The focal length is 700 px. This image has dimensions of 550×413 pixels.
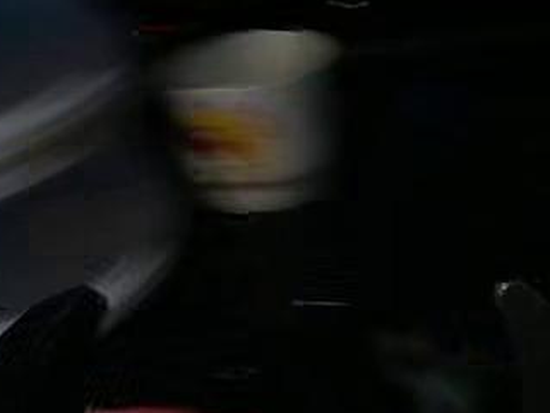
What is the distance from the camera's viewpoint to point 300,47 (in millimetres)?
397

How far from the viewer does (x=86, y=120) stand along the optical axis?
0.292 meters

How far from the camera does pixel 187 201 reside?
40.7 centimetres

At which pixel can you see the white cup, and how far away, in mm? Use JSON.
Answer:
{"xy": [244, 115], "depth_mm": 366}

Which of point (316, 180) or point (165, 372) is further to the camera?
point (316, 180)

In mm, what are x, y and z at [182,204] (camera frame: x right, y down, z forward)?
(-53, -2, 399)

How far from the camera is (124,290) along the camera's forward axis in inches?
13.30

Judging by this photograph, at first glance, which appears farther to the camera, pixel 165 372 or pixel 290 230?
pixel 290 230

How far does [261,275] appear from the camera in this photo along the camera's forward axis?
355mm

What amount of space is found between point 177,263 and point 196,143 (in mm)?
69

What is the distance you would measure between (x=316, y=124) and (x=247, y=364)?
0.465 feet

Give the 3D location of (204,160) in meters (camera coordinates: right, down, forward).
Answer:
(-0.040, -0.027, 0.395)

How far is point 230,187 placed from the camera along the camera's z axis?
15.73 inches

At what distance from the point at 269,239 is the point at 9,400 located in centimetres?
30.3

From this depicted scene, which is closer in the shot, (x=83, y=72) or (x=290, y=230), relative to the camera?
(x=83, y=72)

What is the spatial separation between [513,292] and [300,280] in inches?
9.52

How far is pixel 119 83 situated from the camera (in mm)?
311

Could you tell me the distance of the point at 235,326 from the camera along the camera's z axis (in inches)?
12.77
